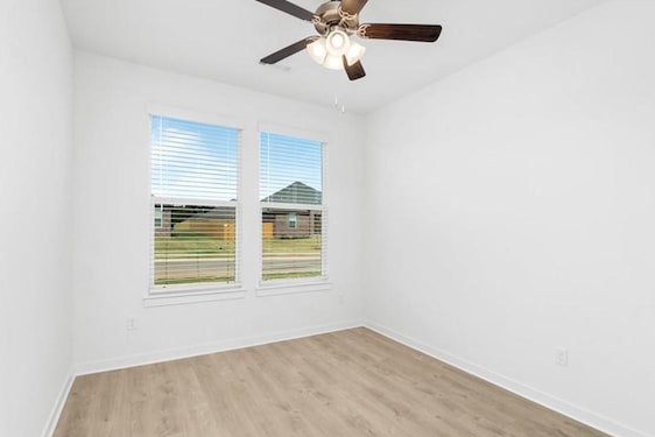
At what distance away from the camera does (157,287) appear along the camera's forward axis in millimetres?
3457

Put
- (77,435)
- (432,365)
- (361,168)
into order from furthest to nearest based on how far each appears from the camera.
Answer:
(361,168) > (432,365) > (77,435)

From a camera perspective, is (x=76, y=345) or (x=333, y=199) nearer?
(x=76, y=345)

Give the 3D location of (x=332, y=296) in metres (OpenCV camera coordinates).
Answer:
(0.07, 1.00, 4.48)

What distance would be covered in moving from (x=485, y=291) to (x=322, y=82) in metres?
2.63

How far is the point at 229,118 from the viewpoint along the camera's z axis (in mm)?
3793

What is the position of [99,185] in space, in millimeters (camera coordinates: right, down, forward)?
(-2063, -295, 3173)

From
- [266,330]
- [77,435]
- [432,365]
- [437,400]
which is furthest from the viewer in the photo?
[266,330]

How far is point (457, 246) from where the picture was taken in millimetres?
3391

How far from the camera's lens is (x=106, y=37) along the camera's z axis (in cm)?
288

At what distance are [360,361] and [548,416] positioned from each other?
157 centimetres

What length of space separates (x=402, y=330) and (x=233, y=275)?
2.03m

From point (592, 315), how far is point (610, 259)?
1.33 feet

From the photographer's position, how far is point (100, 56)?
3185 mm

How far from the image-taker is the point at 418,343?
3.77 metres

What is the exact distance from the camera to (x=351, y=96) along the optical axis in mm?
4087

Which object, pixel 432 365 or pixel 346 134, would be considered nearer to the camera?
pixel 432 365

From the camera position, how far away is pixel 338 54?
2.15 meters

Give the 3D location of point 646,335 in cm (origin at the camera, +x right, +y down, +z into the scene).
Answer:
(197, 72, 215)

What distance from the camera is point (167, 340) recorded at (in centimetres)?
343

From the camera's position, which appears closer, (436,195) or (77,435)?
(77,435)

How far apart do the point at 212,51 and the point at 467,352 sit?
3574mm

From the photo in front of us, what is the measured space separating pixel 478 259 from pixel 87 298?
11.6 ft
